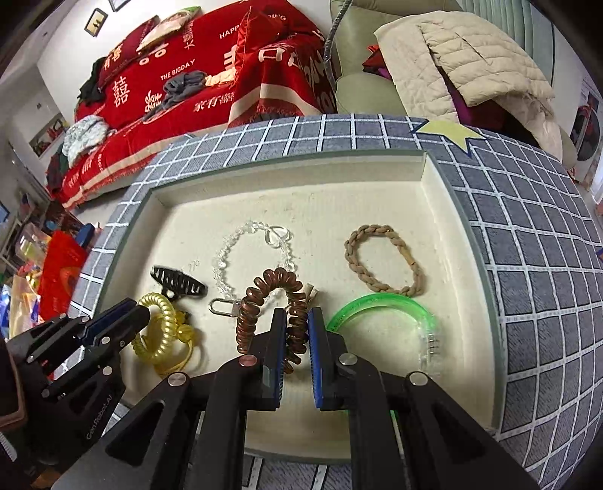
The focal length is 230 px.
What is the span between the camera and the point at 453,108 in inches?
12.91

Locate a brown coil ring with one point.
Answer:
(271, 313)

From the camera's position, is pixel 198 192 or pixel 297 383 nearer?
pixel 297 383

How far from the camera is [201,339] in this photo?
15.0cm

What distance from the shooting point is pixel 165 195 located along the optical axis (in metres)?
0.228

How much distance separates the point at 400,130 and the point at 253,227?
0.727 feet

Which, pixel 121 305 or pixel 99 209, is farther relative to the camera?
pixel 99 209

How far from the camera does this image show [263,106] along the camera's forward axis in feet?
2.162

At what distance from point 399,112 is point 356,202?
0.382 metres

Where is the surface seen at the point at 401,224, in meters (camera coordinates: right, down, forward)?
(0.084, -0.027, 0.169)

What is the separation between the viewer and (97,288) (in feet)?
0.684

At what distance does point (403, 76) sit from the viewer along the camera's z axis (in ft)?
1.268

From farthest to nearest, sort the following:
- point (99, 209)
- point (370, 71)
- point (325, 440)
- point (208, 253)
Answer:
point (99, 209) > point (370, 71) > point (208, 253) > point (325, 440)

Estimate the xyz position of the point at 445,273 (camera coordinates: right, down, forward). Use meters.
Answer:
(0.108, 0.011, 0.141)

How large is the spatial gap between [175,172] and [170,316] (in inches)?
9.48

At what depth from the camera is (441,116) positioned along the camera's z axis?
349 millimetres

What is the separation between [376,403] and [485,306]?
9.6cm

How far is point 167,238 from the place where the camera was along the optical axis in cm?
21.6
